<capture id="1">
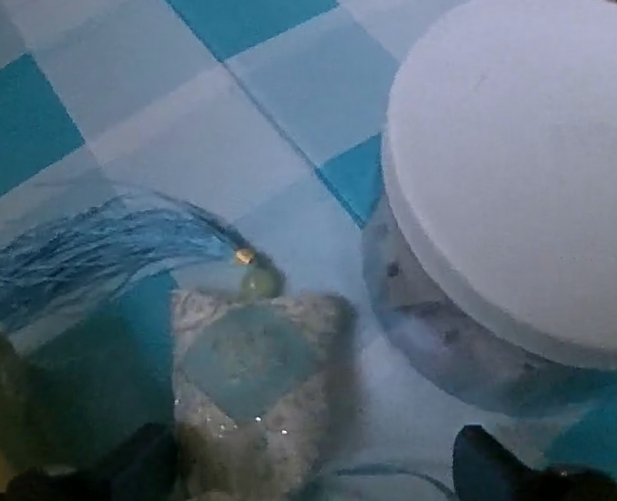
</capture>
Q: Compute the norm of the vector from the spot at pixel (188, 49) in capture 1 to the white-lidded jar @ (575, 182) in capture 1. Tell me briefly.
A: Roughly 6.2 inches.
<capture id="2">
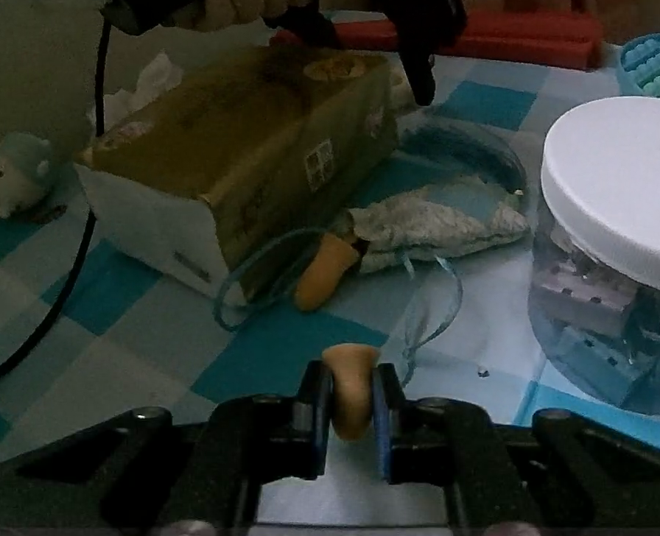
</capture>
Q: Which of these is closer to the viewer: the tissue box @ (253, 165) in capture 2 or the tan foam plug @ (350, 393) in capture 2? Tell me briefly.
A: The tan foam plug is closer.
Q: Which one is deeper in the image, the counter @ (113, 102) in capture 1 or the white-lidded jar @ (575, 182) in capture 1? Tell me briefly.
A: My answer is the counter.
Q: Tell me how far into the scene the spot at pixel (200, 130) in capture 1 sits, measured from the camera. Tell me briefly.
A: It's 8.7 inches away.
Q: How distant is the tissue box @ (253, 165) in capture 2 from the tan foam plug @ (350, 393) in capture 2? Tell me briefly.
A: About 4.2 inches apart.
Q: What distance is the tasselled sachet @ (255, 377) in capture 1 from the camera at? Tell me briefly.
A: That's 6.1 inches.
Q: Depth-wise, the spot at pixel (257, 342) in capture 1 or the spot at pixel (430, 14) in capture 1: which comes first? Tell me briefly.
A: It looks like the spot at pixel (257, 342) in capture 1 is nearer.
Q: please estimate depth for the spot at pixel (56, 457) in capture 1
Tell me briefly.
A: It's about 6.3 inches away.
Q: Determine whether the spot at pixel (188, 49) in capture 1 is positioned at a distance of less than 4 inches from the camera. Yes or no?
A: No.
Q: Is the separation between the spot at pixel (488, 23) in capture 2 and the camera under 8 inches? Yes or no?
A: No.
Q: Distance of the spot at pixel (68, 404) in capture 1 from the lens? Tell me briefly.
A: I'd estimate 7.2 inches.
